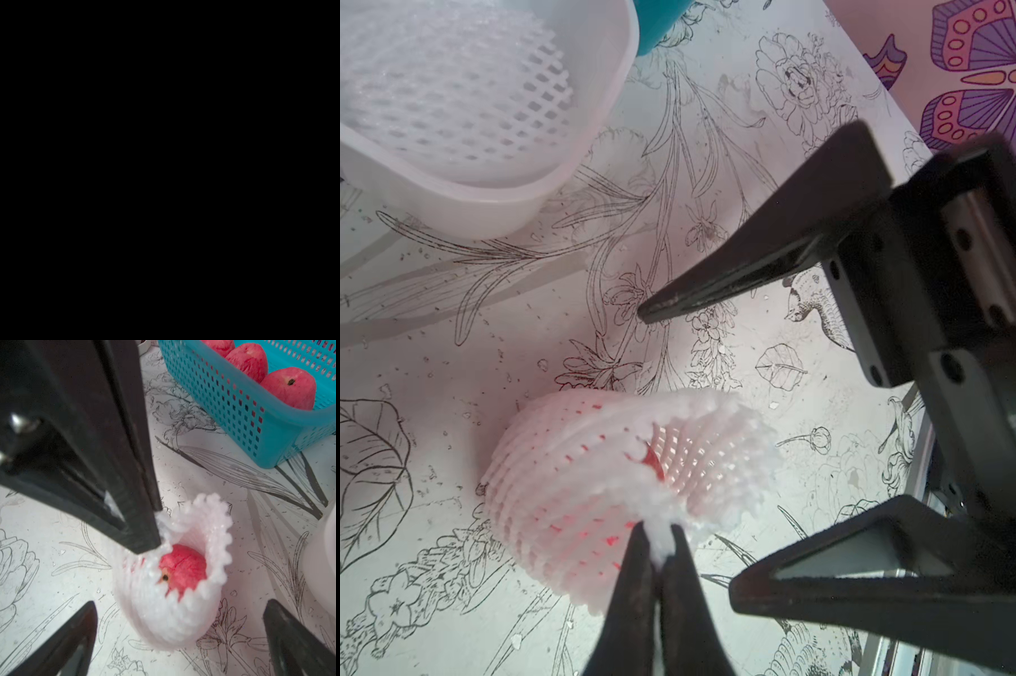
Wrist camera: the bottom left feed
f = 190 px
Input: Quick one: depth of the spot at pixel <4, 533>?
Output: 9.7 in.
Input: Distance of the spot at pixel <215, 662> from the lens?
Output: 6.3 in.
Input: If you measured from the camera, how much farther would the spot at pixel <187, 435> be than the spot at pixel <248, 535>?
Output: 3.2 in.
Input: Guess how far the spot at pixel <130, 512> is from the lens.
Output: 2.9 in.
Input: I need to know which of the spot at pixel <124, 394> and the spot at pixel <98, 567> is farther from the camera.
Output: The spot at pixel <98, 567>.
